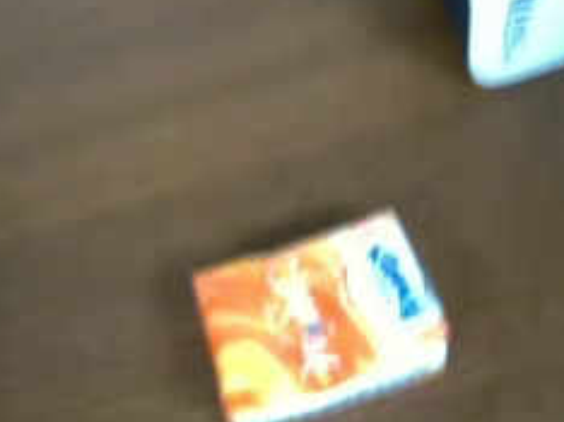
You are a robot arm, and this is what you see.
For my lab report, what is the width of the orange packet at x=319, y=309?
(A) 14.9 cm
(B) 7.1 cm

B

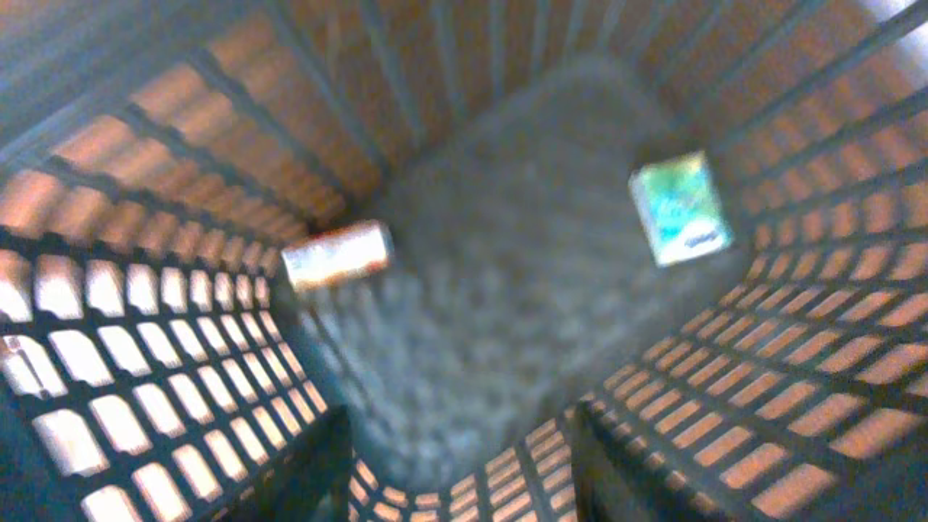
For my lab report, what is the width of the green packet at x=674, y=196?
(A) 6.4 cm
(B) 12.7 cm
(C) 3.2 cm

A

